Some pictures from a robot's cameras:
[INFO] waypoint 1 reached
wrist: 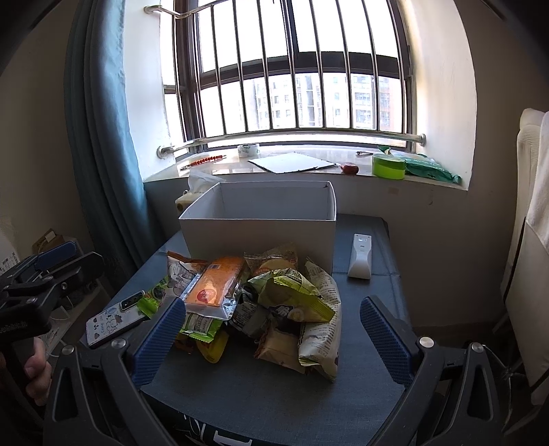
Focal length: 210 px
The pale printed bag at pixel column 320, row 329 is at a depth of 23.0 cm.
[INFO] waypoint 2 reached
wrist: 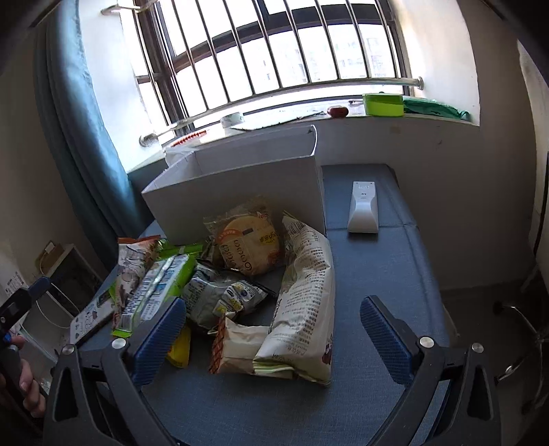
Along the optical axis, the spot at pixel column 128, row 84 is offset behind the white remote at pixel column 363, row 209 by 34.2 cm.
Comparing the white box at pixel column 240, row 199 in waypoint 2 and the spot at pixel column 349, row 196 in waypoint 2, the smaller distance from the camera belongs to the white box at pixel column 240, row 199 in waypoint 2.
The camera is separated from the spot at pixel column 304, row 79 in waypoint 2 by 70.3 cm.
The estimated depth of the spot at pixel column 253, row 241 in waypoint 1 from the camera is 37.0 cm.
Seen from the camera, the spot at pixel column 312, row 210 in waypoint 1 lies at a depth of 52.2 cm.
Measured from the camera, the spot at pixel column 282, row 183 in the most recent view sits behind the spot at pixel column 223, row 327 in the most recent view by 7.6 cm.
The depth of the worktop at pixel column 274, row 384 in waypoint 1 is 22.2 cm.
